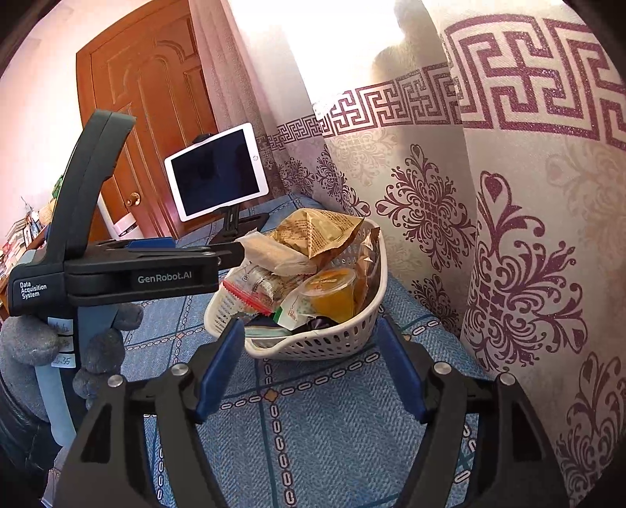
Between the spot at pixel (508, 185) and the spot at pixel (287, 225), the object deeper in the scene is the spot at pixel (287, 225).
Weighing the spot at pixel (505, 149) against the spot at pixel (455, 171) for camera distance, the nearer is the spot at pixel (505, 149).
The direct distance between the spot at pixel (325, 275) and the spot at pixel (117, 267) works out to 15.1 cm.
The spot at pixel (117, 267) sits 7.7 cm from the camera.
The scene depth at the spot at pixel (325, 275) is 19.6 cm.
